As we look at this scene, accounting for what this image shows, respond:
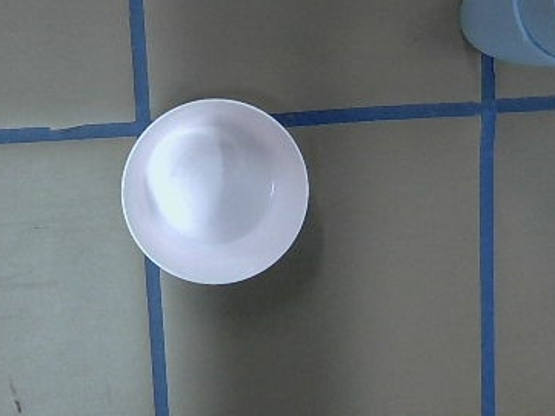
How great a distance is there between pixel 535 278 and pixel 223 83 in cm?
26.6

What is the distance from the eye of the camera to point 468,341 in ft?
1.764

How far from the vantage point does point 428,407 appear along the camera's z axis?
1.780ft

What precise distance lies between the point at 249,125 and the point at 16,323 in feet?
0.709

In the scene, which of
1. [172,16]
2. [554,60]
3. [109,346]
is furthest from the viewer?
[109,346]

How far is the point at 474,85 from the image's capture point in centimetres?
50.6

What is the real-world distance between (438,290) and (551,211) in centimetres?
9.8

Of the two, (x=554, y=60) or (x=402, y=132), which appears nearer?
(x=554, y=60)

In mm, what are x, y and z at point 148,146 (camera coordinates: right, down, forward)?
(-87, -41, 472)

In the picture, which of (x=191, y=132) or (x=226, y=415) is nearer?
(x=191, y=132)

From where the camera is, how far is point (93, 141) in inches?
18.82

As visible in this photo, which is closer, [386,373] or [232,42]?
[232,42]

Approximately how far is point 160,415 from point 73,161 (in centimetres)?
19.5

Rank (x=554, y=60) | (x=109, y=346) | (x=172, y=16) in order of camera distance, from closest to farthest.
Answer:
(x=554, y=60)
(x=172, y=16)
(x=109, y=346)

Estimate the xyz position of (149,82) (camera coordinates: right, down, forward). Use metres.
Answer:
(-0.087, -0.086, 0.476)

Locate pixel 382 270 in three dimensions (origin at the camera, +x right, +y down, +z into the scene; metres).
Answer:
(0.074, 0.045, 0.520)

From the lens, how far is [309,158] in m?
0.500

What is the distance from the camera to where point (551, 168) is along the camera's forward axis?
52.4cm

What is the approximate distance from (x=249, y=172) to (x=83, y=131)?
118 millimetres

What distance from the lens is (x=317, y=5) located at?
1.583ft

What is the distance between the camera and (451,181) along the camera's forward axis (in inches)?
20.30

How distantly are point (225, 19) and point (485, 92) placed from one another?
0.617 feet

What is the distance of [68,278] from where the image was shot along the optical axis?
1.612 feet
